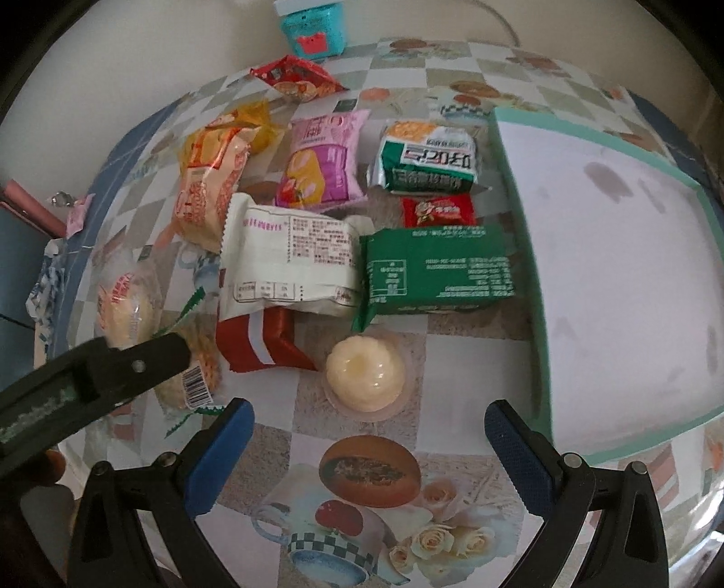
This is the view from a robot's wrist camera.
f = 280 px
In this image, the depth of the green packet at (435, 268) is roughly 0.12 m.
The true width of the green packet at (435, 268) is 0.04 m.
